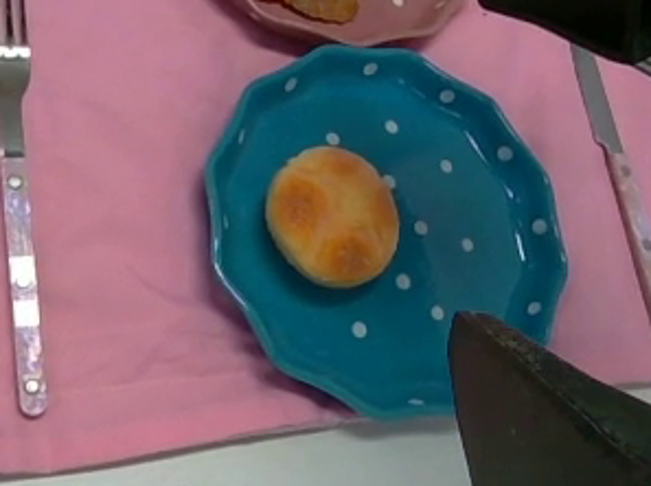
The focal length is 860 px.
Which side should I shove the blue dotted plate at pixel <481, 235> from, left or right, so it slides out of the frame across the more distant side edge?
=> right
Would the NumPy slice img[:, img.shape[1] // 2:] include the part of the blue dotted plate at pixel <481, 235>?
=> yes
